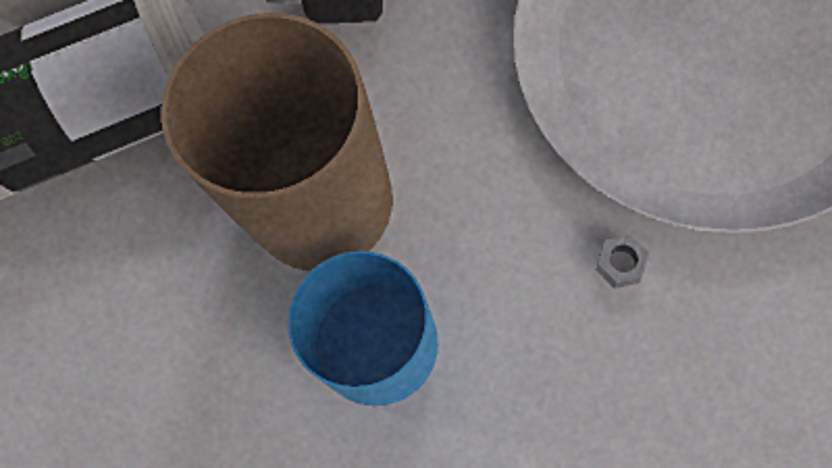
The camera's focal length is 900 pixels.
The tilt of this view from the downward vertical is 18 deg.
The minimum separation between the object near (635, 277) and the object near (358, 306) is 7.3 cm.
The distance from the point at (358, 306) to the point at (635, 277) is 11.7 cm.
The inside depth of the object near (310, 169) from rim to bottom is 9.8 cm.
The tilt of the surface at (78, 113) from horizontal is 52 deg.
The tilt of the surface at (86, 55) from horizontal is 14 deg.
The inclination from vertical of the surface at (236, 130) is 2 deg.
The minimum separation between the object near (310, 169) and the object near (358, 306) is 1.0 cm.
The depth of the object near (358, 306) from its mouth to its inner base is 4.7 cm.
